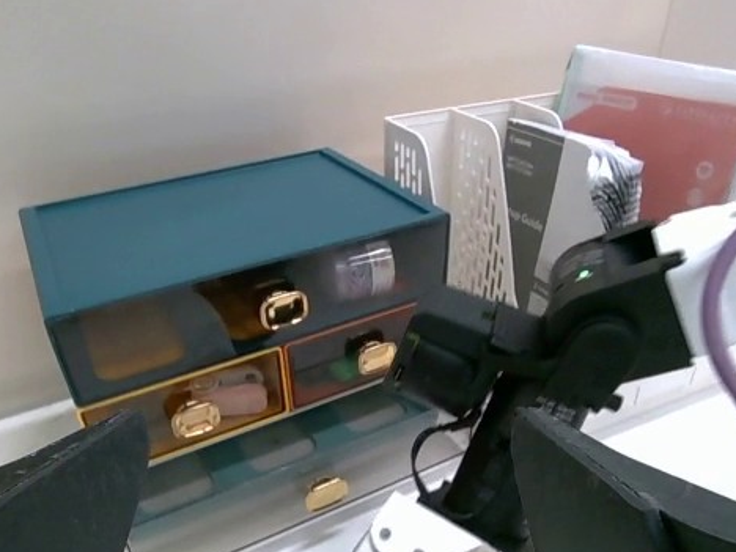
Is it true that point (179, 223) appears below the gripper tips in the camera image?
no

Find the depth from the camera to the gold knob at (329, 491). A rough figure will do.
around 51 cm

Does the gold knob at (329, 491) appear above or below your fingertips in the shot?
below

